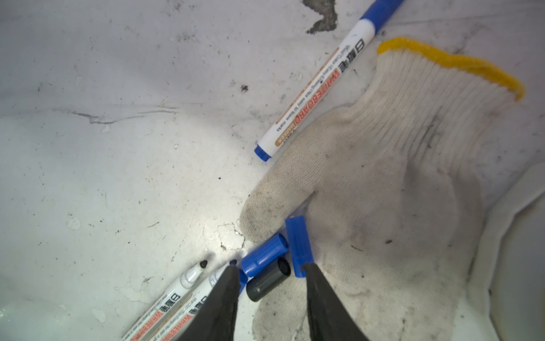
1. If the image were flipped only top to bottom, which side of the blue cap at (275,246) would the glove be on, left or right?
right
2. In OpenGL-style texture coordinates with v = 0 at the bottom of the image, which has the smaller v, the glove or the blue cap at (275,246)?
the blue cap
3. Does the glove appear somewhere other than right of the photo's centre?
no
